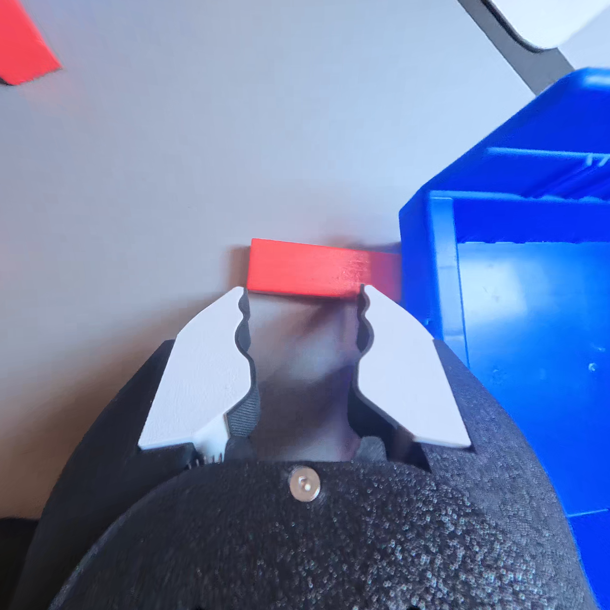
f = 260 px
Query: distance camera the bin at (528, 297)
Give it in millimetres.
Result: about 179 mm
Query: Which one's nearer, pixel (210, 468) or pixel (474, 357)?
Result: pixel (210, 468)
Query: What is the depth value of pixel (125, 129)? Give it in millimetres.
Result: about 154 mm
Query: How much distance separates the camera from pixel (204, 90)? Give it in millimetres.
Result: about 163 mm
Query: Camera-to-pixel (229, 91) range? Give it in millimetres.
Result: about 166 mm
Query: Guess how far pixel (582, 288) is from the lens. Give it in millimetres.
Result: about 186 mm
